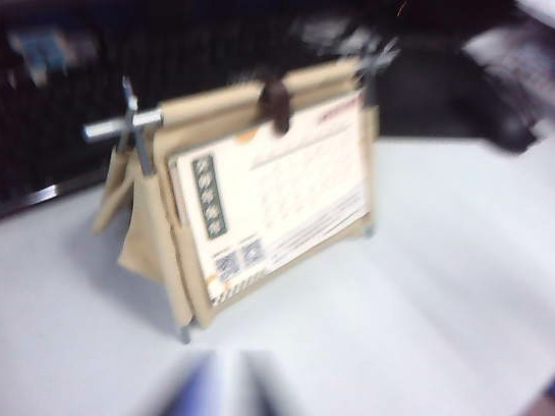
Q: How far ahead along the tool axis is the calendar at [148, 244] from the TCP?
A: 17.5 cm
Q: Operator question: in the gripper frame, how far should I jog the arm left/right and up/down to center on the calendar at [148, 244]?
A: left: 7.4 cm; down: 10.7 cm
